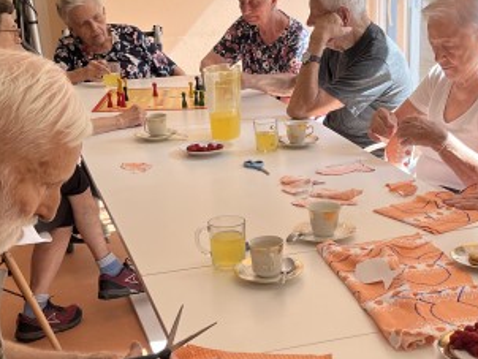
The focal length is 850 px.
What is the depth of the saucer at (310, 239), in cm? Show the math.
Opposite edges: (288, 235), (355, 234)
Actual span ≈ 15.2 cm
Apparent span = √((355 - 288)² + (235 - 234)²) = 67 px
Distance = focal length · actual span / apparent span = 850 · 15.2 / 67 = 192.8 cm
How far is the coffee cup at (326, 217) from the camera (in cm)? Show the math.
Opposite edges: (324, 199), (324, 239)
Actual span ≈ 9.1 cm
Apparent span = 239 - 199 = 40 px
Distance = focal length · actual span / apparent span = 850 · 9.1 / 40 = 193.4 cm
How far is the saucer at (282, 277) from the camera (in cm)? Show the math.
Opposite edges: (235, 273), (303, 269)
Actual span ≈ 14.0 cm
Apparent span = √((303 - 235)² + (273 - 269)²) = 68 px
Distance = focal length · actual span / apparent span = 850 · 14.0 / 68 = 175.0 cm
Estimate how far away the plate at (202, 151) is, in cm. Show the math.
Opposite edges: (185, 151), (225, 151)
Actual span ≈ 12.9 cm
Apparent span = 225 - 185 = 40 px
Distance = focal length · actual span / apparent span = 850 · 12.9 / 40 = 274.1 cm
